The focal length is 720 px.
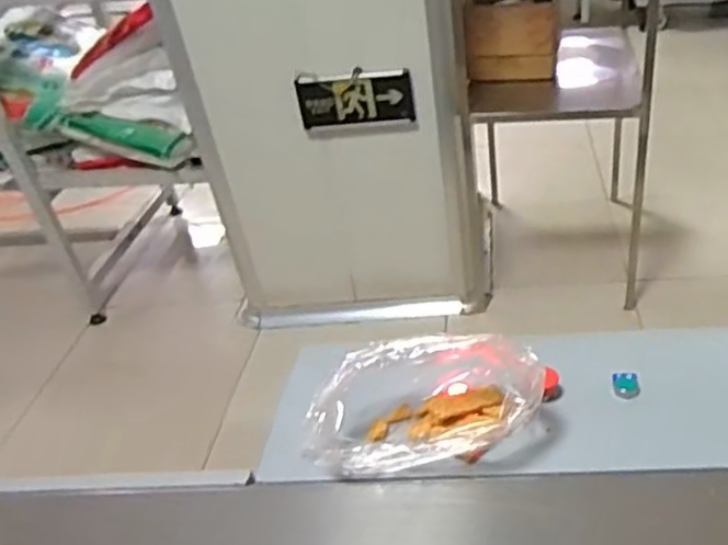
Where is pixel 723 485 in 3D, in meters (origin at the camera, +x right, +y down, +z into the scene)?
(0.336, 0.198, 0.611)

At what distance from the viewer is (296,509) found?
752mm

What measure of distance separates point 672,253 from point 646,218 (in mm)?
182

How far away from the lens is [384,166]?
211.8 centimetres

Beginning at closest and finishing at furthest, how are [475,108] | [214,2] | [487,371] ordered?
[487,371], [214,2], [475,108]

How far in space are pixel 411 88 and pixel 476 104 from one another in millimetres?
306

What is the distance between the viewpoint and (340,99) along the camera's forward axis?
2.02 m

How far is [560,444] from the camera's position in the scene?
2.495 feet

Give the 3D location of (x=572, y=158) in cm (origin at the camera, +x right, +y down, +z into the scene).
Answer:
(83.6, -45.1, 284.1)

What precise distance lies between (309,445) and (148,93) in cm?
166.5

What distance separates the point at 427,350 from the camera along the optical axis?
761 millimetres

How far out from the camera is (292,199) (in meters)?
2.20

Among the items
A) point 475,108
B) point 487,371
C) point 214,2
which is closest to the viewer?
point 487,371

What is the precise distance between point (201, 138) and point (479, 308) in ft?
3.15

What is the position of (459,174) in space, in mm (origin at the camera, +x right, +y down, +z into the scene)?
(285, -277, 2113)

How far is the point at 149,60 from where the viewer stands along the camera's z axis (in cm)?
221.4

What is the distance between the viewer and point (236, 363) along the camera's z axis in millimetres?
2743

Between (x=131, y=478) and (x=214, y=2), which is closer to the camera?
(x=131, y=478)

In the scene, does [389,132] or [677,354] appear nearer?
[677,354]

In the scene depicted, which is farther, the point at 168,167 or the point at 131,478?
the point at 168,167

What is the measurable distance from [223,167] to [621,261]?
1.23 meters

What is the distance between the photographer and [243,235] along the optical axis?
2.31 meters

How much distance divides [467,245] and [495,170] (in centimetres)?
74.2
